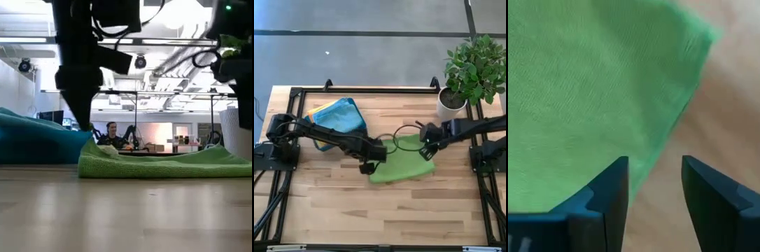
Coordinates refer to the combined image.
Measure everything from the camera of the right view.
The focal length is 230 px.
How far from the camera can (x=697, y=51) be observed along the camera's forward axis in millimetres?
177

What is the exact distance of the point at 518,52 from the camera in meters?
0.181

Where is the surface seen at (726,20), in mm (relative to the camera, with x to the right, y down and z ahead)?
(72, -81, 174)

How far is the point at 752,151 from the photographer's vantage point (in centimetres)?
18.4

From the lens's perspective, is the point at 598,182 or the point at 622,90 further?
the point at 622,90

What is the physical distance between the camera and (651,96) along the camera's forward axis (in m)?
0.181

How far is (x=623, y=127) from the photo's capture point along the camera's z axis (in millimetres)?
184

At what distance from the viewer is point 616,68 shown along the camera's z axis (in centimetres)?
18.0

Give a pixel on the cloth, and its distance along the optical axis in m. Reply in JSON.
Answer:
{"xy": [548, 91], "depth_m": 0.183}

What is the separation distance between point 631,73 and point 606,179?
0.387 ft

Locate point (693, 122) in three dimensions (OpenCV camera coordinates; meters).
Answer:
(0.048, -0.003, 0.183)

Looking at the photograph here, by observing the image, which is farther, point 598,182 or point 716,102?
point 716,102

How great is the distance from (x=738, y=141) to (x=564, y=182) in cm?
14.7

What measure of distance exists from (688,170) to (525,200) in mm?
159

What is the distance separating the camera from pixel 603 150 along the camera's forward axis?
18.7 cm

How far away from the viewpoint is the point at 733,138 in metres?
0.183

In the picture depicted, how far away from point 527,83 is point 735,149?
0.177 m
